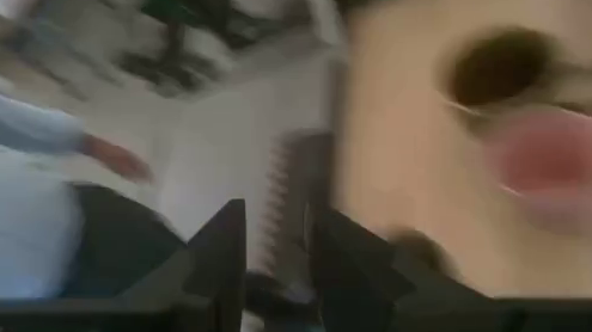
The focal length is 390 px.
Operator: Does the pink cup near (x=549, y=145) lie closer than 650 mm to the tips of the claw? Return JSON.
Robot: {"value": true}
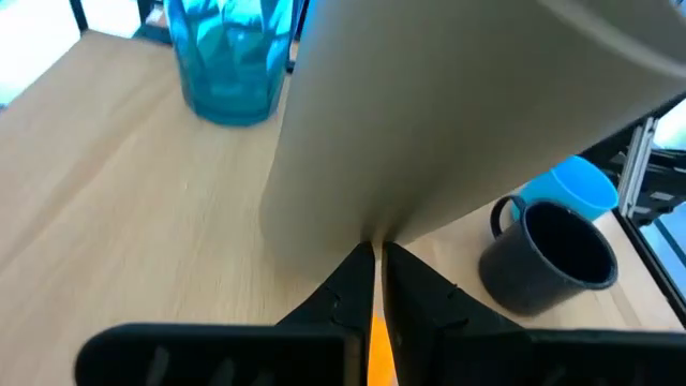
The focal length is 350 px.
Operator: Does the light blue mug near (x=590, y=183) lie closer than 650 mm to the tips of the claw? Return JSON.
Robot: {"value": true}
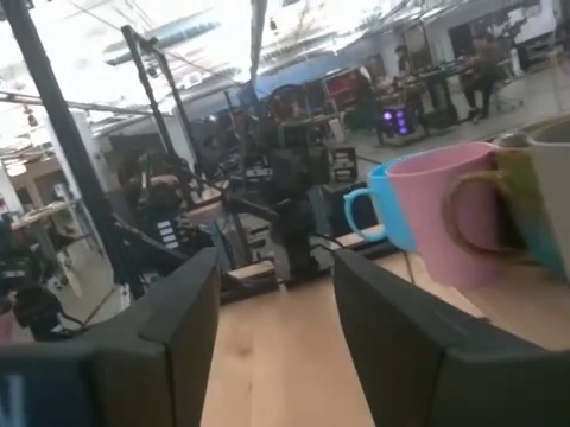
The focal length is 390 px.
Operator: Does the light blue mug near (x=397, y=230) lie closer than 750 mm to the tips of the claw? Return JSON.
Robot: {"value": true}
